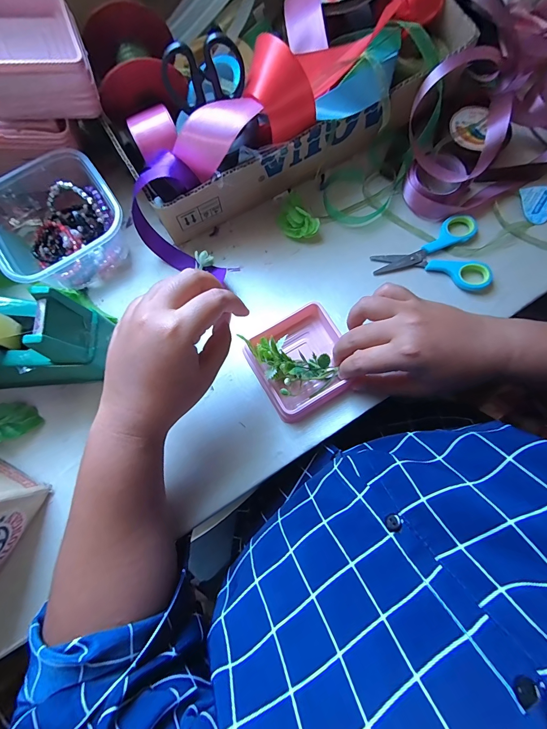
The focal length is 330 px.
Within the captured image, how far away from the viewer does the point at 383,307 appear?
0.274 metres

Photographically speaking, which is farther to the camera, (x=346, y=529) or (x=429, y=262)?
(x=429, y=262)

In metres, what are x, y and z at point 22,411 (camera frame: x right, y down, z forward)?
(-0.245, 0.046, 0.325)

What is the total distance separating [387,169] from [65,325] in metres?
0.361

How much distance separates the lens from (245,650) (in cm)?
20.7

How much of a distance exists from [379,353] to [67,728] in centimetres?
32.7

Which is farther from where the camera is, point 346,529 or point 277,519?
point 277,519

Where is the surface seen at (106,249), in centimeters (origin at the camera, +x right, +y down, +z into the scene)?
(-17.1, -11.7, 33.9)

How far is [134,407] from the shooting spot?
0.228m

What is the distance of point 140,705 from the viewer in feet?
0.707

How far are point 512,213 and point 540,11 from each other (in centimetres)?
24.8

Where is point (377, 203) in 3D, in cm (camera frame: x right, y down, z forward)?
(11.3, -17.6, 36.3)

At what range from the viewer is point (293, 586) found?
0.223 m

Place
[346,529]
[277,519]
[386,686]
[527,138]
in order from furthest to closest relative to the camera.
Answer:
[527,138], [277,519], [346,529], [386,686]

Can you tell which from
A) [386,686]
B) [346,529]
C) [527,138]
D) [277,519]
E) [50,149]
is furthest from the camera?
[527,138]

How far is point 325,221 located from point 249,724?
39.9 cm

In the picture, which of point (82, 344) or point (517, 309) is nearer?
point (82, 344)

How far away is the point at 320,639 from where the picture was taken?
0.647 ft

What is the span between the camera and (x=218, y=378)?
12.99 inches

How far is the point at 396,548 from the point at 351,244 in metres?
0.285

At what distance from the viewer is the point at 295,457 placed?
0.310 m

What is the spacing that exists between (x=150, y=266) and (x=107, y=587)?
29.3 centimetres

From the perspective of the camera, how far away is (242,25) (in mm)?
382
